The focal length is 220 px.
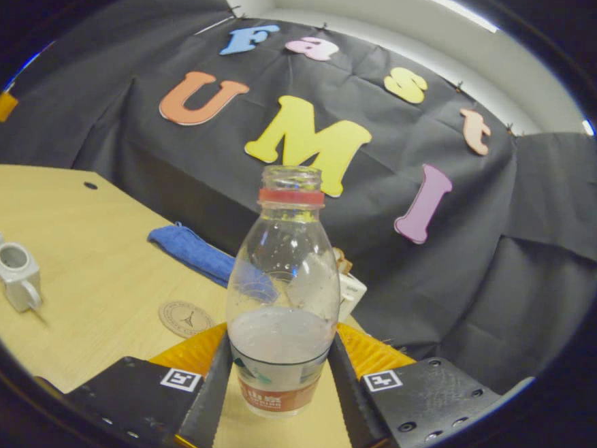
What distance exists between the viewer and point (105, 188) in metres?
0.575

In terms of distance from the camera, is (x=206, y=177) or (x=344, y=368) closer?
(x=344, y=368)

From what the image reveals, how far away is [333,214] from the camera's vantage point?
26.79 inches

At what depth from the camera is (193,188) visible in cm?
65.5

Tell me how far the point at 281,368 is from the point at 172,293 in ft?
1.075

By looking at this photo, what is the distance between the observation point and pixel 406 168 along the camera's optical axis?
68.3cm

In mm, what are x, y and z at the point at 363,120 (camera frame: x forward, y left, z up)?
(700, -245, 429)

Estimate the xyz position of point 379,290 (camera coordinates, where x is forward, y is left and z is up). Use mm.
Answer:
(691, -284, -259)

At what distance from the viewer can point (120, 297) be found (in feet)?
0.769

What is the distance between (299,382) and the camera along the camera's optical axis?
0.306 feet

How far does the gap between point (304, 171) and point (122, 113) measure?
107.4cm

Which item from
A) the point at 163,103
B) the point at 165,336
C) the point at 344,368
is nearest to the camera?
the point at 344,368

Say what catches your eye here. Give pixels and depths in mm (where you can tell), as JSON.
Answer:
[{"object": "blue cloth", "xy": [190, 249], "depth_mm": 485}, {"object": "teapot", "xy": [14, 266]}, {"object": "water bottle", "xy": [284, 303]}, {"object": "coaster", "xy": [185, 318], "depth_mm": 276}]

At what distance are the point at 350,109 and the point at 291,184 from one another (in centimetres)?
78.9

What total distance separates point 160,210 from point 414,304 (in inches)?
38.77

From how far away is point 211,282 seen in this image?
1.427 ft

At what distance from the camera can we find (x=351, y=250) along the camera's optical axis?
27.40 inches

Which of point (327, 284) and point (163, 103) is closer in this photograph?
point (327, 284)
